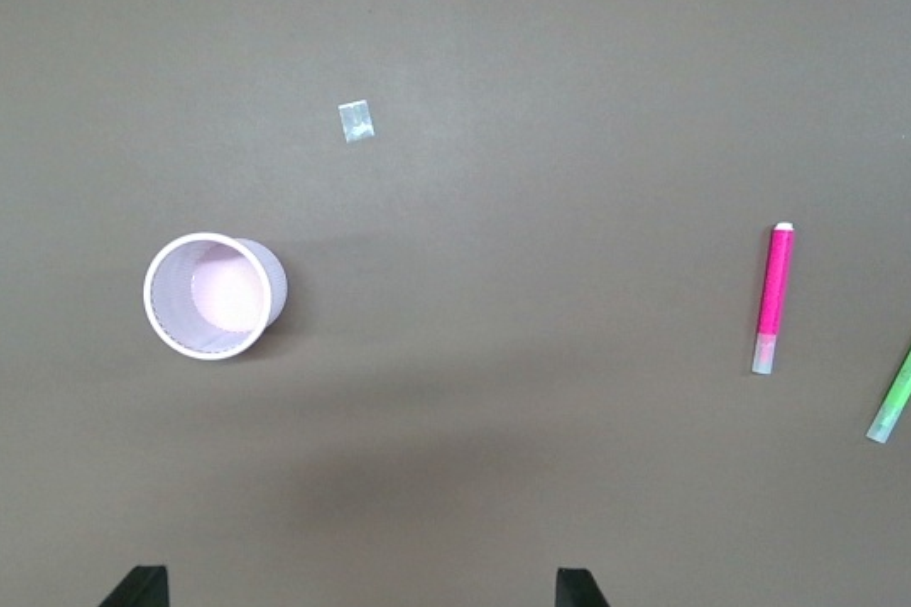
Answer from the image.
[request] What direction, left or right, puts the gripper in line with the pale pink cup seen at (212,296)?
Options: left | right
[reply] left
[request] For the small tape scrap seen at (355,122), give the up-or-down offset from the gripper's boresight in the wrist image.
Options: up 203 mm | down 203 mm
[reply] up 203 mm
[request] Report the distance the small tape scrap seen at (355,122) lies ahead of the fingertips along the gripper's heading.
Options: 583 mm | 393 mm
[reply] 393 mm
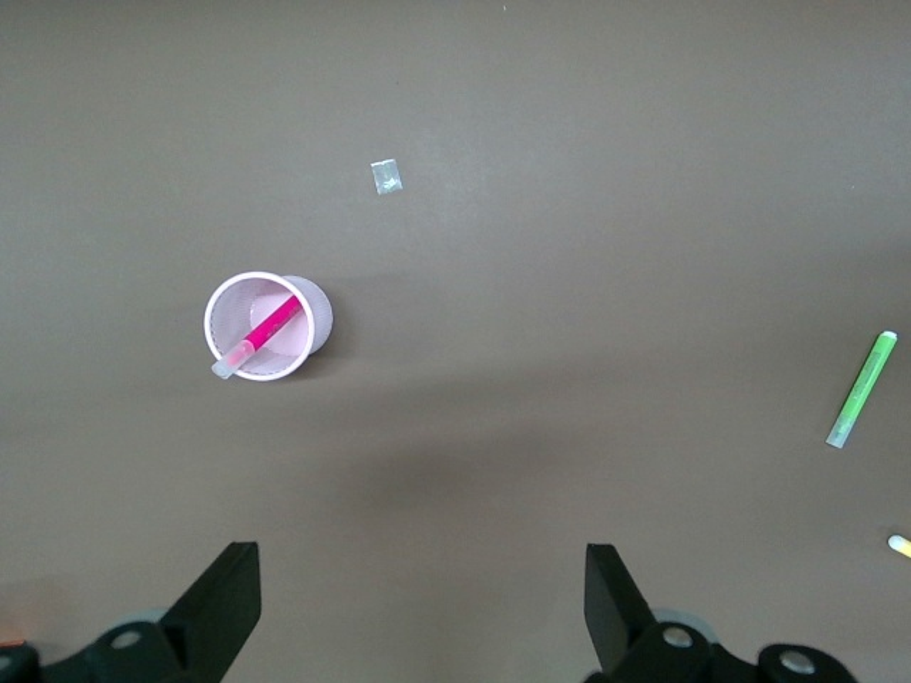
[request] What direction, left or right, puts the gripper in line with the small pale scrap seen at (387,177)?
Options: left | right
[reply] left
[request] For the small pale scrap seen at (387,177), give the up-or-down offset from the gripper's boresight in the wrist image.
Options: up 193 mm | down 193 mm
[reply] up 193 mm
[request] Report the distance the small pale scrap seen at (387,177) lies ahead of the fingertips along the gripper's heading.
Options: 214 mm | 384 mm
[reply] 384 mm
